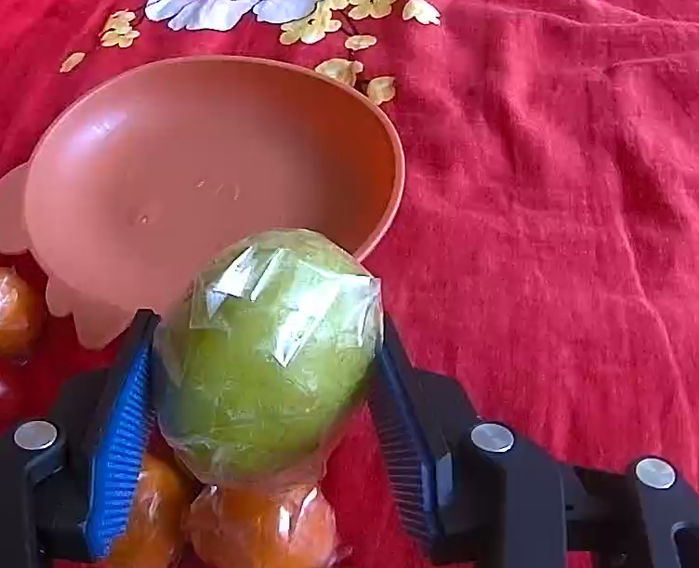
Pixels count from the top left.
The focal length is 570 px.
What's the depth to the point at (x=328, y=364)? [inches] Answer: Approx. 3.8 inches
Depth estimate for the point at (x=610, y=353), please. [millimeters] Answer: Approx. 163 millimeters
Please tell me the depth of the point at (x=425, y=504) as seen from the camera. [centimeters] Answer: Approx. 7.4 centimeters
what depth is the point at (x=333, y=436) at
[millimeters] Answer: Approx. 102 millimeters
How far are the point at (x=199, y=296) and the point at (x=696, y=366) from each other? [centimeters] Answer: Approx. 14.7 centimeters
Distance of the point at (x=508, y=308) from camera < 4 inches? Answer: No
